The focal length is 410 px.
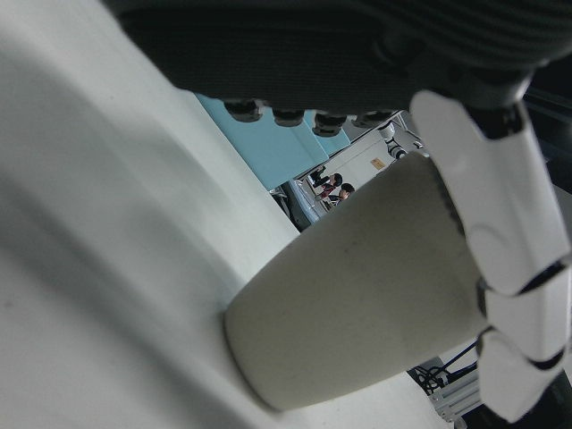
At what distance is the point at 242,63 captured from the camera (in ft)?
0.264

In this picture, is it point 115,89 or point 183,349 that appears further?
point 115,89

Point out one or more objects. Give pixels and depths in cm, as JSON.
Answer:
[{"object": "cup", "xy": [358, 296], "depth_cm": 14.3}]

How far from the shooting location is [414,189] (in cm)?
14.1

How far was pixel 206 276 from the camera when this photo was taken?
192 millimetres

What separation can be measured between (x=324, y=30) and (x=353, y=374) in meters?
0.121

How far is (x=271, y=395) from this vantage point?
162 mm

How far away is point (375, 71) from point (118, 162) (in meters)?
0.137

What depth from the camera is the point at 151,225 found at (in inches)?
6.80

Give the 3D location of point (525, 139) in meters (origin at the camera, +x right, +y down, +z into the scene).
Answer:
(0.041, -0.013, 0.071)

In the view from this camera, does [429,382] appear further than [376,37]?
Yes

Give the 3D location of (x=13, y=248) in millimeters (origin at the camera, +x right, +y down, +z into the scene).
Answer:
(-66, 9, 99)

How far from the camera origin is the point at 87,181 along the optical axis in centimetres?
14.8

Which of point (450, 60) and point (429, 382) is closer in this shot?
point (450, 60)

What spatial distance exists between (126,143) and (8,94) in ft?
0.223

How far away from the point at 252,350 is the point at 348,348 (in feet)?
0.125

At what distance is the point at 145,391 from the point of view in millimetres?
111

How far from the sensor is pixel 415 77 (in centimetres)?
7.7
